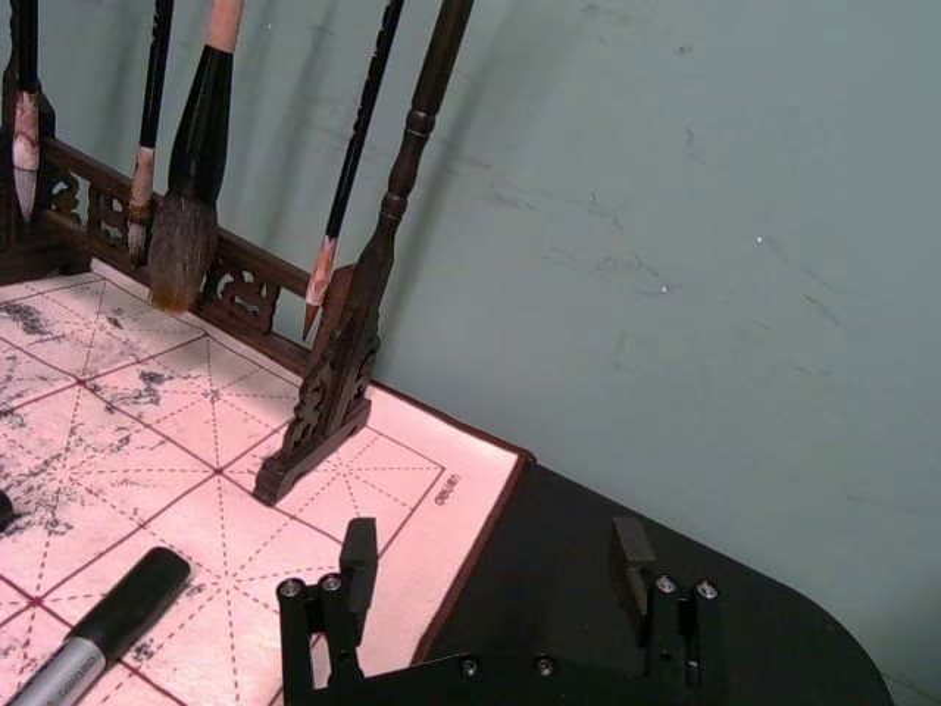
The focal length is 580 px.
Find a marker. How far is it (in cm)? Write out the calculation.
Location: (141, 596)
Edges: (81, 619), (119, 656)
Span in pixels = sqrt((119 - 81)**2 + (656 - 619)**2) = 53 px
Real span ~ 2.0 cm
Depth = focal length * real span / span in pixels = 580 * 2.0 / 53 = 21.9 cm
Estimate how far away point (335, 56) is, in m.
0.394
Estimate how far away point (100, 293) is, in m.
0.427
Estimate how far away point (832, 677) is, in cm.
33.6
